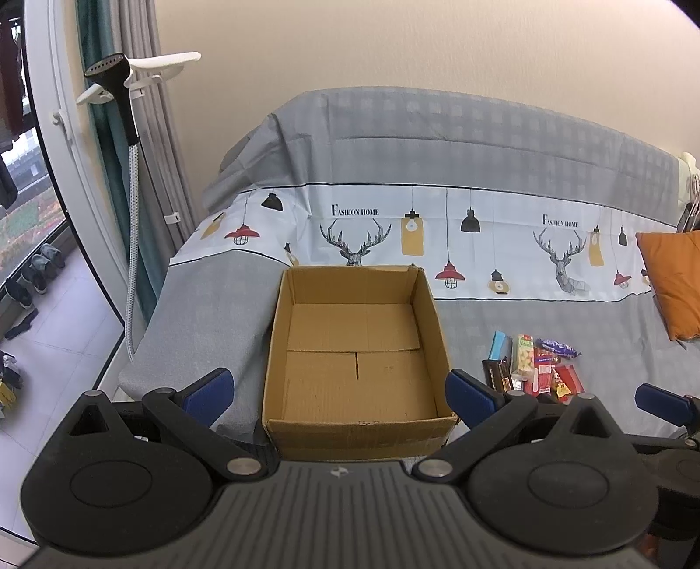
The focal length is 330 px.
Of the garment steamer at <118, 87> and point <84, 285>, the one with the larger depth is point <84, 285>.
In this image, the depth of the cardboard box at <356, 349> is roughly 0.638 meters.
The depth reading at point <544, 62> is 0.643 meters.
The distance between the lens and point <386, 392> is 0.568 meters.
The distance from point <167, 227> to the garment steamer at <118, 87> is 0.475 meters.
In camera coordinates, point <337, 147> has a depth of 0.791 meters.
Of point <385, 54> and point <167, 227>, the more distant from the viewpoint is point <167, 227>.
